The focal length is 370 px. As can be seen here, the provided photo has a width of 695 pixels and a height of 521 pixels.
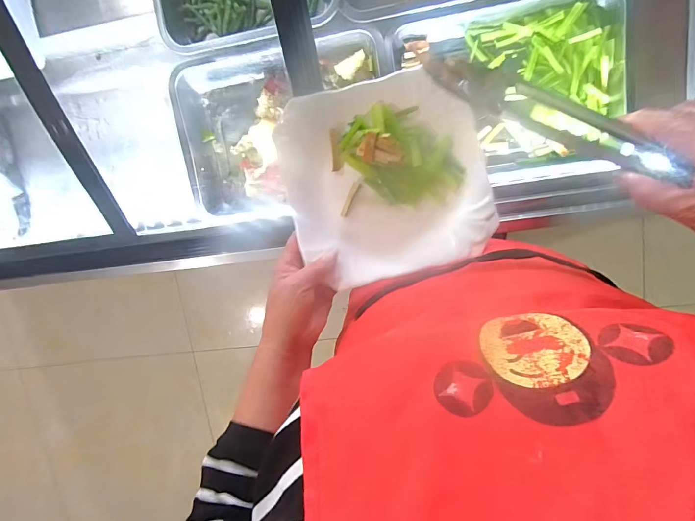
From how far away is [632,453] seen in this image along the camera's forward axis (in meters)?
0.139

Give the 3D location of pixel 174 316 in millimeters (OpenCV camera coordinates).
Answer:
(-833, 270, 1787)

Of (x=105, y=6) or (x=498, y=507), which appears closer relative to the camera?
(x=498, y=507)

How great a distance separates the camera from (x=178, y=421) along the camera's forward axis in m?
1.823

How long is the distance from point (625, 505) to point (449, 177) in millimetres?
354

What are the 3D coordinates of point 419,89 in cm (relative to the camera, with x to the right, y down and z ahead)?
(8.2, -19.5, 42.4)

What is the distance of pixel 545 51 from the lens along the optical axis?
0.574m

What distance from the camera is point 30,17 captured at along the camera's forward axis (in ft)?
1.846

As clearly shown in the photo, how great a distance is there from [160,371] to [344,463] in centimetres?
189.9

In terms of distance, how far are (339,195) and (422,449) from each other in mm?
315

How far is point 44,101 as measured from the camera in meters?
0.466

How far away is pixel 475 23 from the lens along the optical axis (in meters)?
0.582

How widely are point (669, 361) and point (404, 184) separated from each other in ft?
1.031

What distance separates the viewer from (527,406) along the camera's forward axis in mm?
166

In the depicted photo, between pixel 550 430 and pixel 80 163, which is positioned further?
pixel 80 163

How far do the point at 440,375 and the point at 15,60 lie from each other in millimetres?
591

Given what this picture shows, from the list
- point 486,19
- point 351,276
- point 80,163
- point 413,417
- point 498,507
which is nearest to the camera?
point 498,507

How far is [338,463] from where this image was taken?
17.4cm

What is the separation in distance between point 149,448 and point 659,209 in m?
2.121

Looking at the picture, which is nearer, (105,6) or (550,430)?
(550,430)

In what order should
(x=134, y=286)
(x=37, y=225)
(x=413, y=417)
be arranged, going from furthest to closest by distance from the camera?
(x=134, y=286) > (x=37, y=225) > (x=413, y=417)

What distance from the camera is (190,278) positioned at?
141.1 cm

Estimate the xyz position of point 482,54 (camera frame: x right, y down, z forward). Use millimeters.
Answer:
(216, -331, 596)
